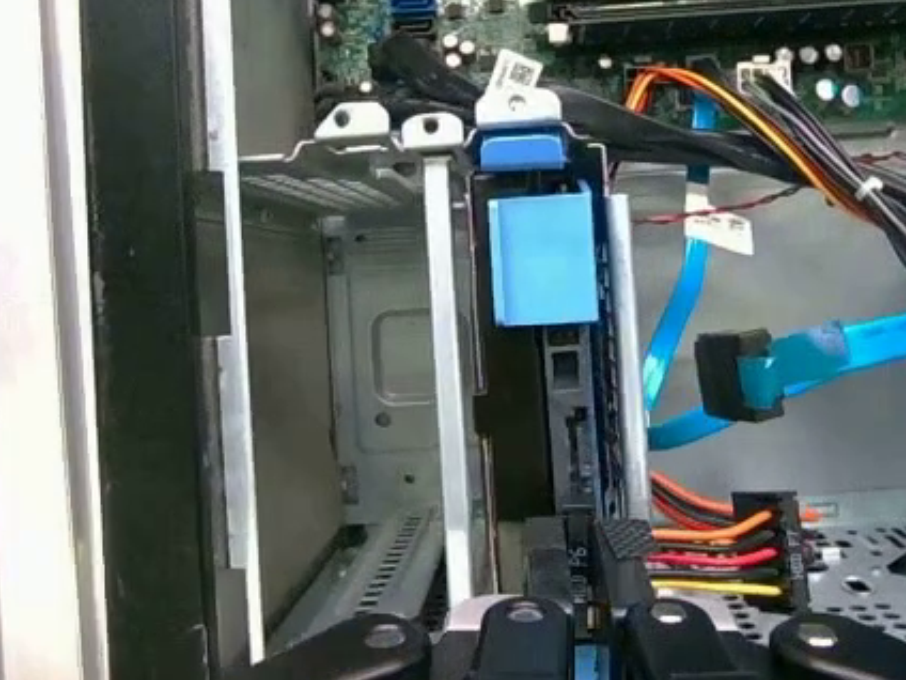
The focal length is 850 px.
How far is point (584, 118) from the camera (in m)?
0.249
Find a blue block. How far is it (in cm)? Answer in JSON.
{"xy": [543, 276], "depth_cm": 17.2}
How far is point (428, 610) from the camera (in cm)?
22.3
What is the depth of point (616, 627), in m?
0.121
